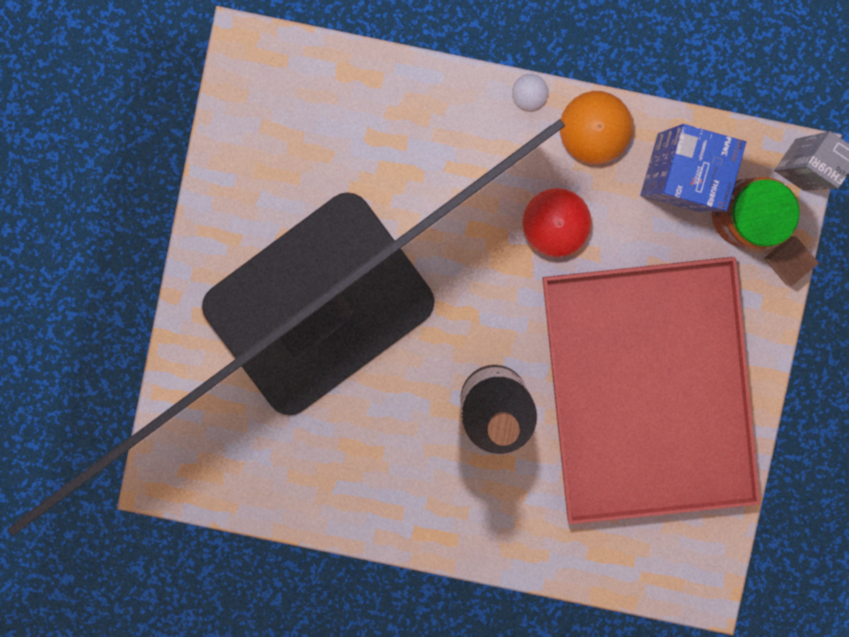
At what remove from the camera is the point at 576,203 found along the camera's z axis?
1.979m

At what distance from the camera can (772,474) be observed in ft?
9.544

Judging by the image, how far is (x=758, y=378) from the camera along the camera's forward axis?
2046 millimetres

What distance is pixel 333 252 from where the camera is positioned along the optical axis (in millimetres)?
2032

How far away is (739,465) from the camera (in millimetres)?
2049

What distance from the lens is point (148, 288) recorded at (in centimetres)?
290.1

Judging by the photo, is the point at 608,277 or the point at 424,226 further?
the point at 608,277

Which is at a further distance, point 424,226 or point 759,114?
point 759,114

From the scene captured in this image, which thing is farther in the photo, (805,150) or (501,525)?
(501,525)

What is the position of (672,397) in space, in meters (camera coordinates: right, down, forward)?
(0.275, 0.088, 2.045)

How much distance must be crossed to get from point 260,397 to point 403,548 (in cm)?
23.2

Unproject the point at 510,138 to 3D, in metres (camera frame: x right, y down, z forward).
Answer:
(0.095, -0.199, 2.034)

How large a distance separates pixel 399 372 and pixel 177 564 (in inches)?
39.57

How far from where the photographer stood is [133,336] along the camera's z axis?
2.905 metres

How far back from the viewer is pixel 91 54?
2.881m

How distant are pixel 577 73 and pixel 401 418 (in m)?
0.997

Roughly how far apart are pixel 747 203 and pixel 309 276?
48.4 cm

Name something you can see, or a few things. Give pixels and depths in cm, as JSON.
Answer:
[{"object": "tray", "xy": [651, 390], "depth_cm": 204.5}, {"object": "ball", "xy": [530, 92], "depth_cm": 199.1}]
